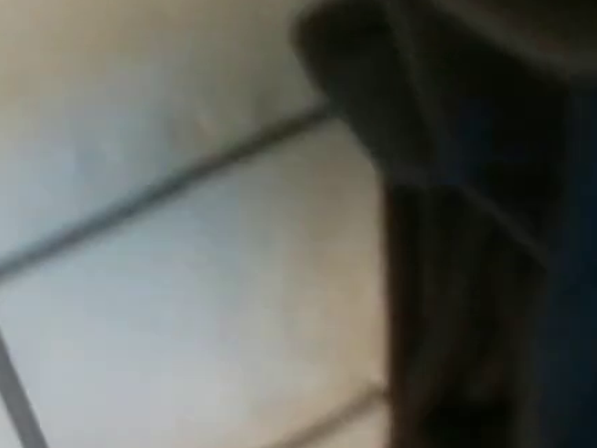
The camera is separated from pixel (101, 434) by 12.0cm.
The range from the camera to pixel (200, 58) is 11.3cm.
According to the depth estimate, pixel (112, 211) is 11.4cm from the camera.
